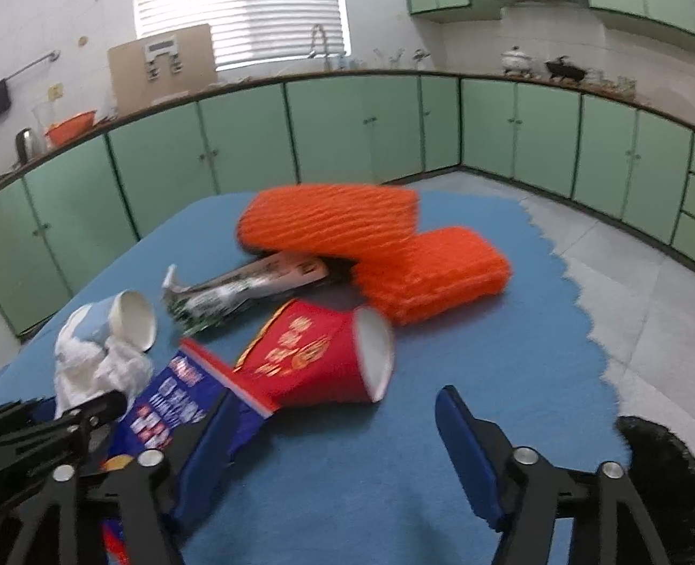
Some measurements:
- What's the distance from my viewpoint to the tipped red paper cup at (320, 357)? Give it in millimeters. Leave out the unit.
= 156
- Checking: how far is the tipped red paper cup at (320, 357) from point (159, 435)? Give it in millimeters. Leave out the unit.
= 106
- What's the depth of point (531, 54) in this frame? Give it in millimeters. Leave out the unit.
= 1786
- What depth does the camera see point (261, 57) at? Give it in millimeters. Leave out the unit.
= 1699
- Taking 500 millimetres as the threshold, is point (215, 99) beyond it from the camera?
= Yes.
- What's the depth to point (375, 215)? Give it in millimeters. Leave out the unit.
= 218
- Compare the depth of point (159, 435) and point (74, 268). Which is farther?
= point (74, 268)
